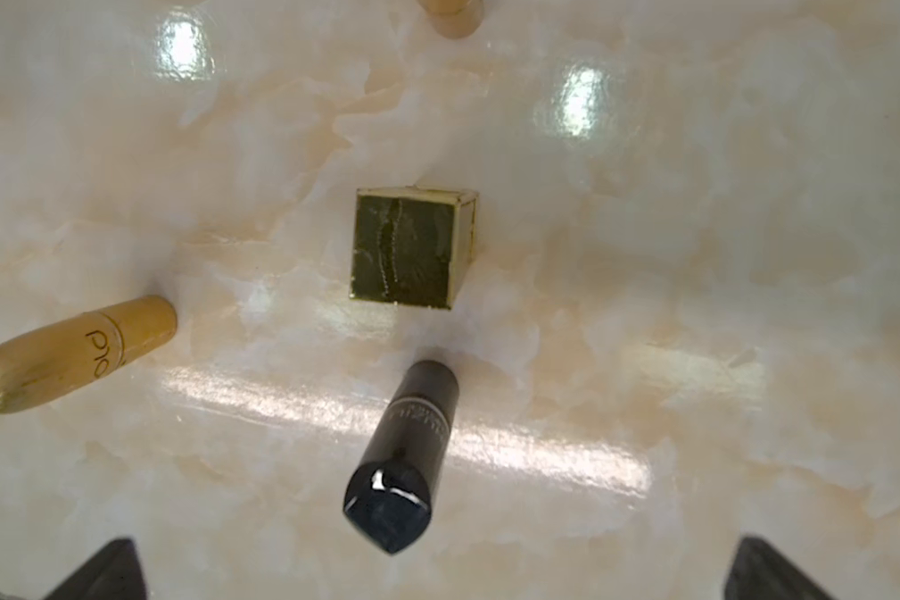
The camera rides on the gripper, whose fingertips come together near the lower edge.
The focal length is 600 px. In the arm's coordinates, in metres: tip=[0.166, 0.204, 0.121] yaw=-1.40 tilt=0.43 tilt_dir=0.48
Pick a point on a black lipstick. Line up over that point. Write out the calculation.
Black lipstick: pixel (406, 449)
Spot straight below the gripper: (483, 379)
Error right in the picture ≈ -0.015 m
Error up in the picture ≈ 0.001 m
Picture right, in the arm's axes = (cos(yaw), sin(yaw)) = (cos(-1.40), sin(-1.40)) = (0.170, -0.985)
Picture up, in the arm's axes = (-sin(yaw), cos(yaw)) = (0.985, 0.170)
Move = error right × picture right + error up × picture up = -0.015 × (0.170, -0.985) + 0.001 × (0.985, 0.170) = (-0.002, 0.015) m
Target = tip + move = (0.166, 0.204) + (-0.002, 0.015) = (0.164, 0.219) m
Length of the move = √((-0.002)² + 0.015²) = 0.015 m
Lined up before moving (within 0.02 m)? 0.015 < 0.02, so yes
